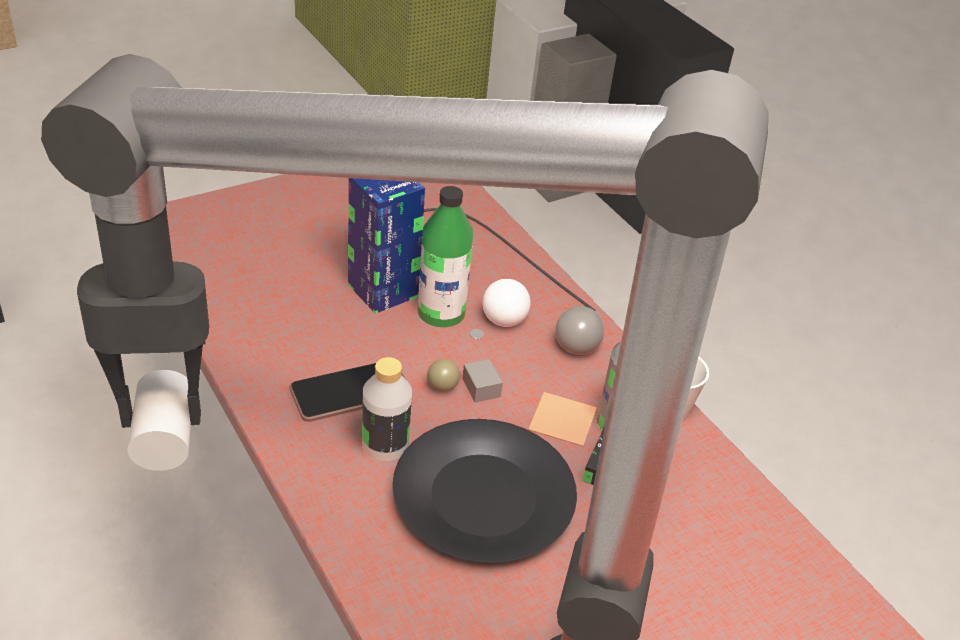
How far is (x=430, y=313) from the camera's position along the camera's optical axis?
1.50 m

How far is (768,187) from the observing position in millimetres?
3275

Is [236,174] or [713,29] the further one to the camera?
[713,29]

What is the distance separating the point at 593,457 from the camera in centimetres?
131.1

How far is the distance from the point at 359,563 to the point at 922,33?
3.78m

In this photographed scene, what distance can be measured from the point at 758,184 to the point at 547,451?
72.7cm

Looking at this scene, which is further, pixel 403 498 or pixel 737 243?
pixel 737 243

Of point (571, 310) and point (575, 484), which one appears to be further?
point (571, 310)

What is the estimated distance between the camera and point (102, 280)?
0.90 metres

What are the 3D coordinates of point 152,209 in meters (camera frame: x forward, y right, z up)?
(0.837, -0.252, 0.085)

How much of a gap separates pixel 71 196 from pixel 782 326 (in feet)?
6.30

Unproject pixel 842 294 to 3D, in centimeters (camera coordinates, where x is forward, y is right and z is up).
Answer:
(290.8, 97.1, 6.8)

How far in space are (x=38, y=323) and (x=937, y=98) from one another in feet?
9.92

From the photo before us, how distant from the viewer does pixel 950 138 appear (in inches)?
141.61

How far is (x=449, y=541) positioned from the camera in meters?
1.22

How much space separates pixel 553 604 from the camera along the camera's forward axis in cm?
118.2

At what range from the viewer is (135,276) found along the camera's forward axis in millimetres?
868
